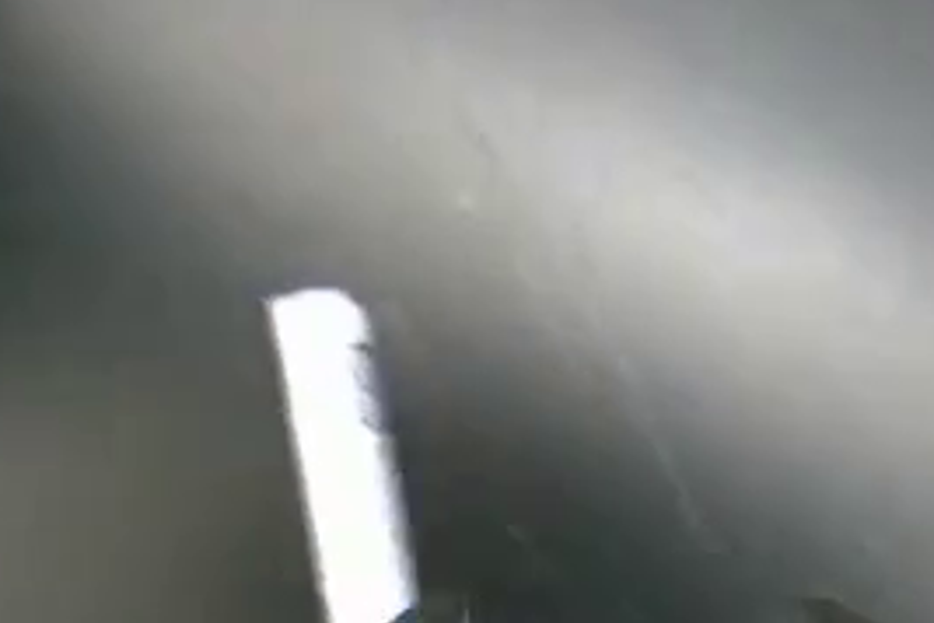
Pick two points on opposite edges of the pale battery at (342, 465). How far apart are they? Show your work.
Real size: about 1.4 cm
Edge pixels: (294, 475), (394, 456)
Apparent size = sqrt((394 - 294)^2 + (475 - 456)^2) = 102 px
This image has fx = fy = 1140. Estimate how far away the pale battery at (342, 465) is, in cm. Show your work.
Depth = focal length * real size / apparent size = 1140 * 1.4 / 102 = 15.6 cm
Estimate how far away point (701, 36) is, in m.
0.146
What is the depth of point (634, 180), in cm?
14.7
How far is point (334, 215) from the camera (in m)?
0.149
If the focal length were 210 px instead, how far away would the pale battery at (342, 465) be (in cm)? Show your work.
Depth = focal length * real size / apparent size = 210 * 1.4 / 102 = 2.9 cm
